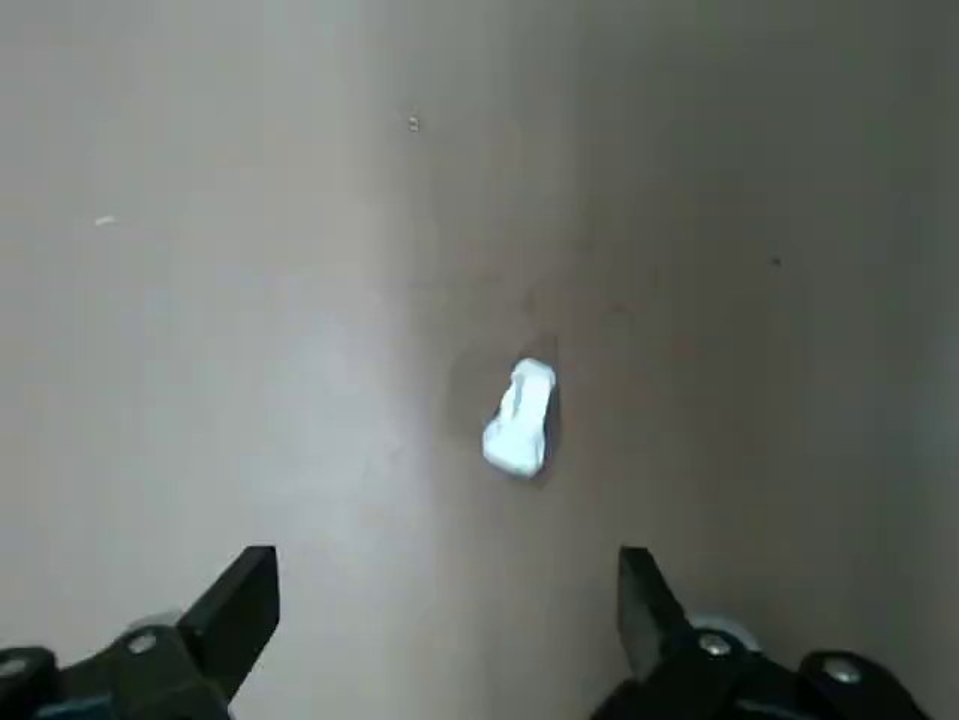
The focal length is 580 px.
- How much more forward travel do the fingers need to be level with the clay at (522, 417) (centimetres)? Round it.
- About 14 cm along the axis.
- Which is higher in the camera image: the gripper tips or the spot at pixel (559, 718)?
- The gripper tips are higher in the camera image.
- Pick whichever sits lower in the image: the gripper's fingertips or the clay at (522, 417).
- In the image, the gripper's fingertips appear lower than the clay at (522, 417).
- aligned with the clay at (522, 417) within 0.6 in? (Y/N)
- N
